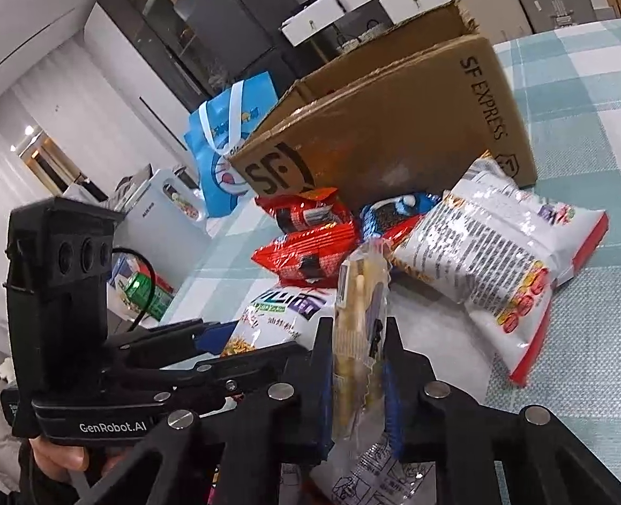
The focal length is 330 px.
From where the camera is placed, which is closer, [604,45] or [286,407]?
[286,407]

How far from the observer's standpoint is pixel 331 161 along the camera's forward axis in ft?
0.717

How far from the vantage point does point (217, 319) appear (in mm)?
321

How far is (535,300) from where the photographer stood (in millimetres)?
102

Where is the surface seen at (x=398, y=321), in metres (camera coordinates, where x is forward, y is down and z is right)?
(0.180, 0.040, 0.050)

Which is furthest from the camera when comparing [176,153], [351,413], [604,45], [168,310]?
[176,153]

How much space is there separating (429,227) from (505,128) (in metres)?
0.080

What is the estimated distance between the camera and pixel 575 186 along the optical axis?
5.88 inches

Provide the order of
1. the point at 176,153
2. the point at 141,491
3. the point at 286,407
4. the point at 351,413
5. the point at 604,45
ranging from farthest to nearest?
the point at 176,153, the point at 604,45, the point at 351,413, the point at 286,407, the point at 141,491

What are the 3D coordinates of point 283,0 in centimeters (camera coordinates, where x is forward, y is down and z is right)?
(179.9, -174.3, -25.9)

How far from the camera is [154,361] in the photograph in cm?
15.9

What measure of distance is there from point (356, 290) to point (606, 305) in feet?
0.379

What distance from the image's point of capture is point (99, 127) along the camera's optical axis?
2.929 meters

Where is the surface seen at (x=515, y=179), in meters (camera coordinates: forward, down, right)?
(0.176, -0.047, 0.129)

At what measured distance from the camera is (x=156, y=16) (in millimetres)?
2046

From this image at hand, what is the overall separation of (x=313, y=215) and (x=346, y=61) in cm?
19.7

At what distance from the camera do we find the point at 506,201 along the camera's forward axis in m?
0.114

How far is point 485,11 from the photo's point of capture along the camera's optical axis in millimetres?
1122

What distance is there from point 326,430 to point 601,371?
0.114m

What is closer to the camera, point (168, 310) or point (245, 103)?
point (168, 310)

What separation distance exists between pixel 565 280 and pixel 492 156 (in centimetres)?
9.0

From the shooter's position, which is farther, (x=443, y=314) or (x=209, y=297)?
(x=209, y=297)

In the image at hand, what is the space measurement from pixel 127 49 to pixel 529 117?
351.6cm
